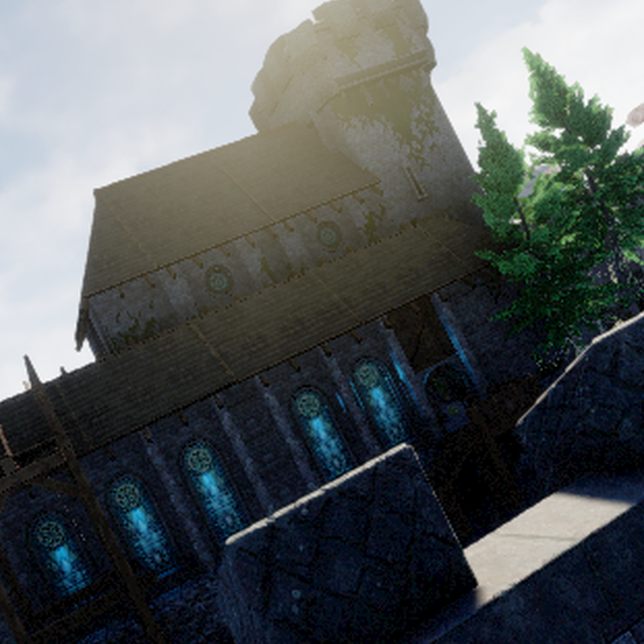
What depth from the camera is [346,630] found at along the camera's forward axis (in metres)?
3.71

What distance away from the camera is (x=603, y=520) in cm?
431

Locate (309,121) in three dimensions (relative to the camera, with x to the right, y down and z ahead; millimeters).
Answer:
(-911, -10120, 36073)

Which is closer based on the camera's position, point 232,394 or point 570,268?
point 232,394

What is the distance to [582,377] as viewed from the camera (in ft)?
16.9

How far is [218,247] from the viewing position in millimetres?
30000

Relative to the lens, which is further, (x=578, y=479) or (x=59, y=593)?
(x=59, y=593)

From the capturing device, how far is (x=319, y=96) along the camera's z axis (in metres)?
34.3

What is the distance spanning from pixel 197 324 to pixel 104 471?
7326 mm

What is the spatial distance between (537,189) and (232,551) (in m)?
27.4

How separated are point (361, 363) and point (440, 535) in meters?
24.0

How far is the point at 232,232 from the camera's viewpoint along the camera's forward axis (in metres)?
30.3

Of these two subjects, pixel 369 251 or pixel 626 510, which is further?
pixel 369 251

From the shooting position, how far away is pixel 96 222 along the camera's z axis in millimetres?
30139

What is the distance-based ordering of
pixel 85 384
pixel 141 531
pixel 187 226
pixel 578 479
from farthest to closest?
1. pixel 187 226
2. pixel 85 384
3. pixel 141 531
4. pixel 578 479

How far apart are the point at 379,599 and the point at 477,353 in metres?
27.2

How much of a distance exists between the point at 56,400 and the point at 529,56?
2533cm

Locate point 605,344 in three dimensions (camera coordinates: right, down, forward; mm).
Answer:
(1950, 197, 4962)

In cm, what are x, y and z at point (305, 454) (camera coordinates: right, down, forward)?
(-75, 533, 2599)

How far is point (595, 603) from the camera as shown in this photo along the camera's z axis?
4063 millimetres

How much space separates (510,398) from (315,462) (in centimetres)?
785

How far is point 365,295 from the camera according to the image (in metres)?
29.1

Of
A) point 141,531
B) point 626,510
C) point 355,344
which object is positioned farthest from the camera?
point 355,344
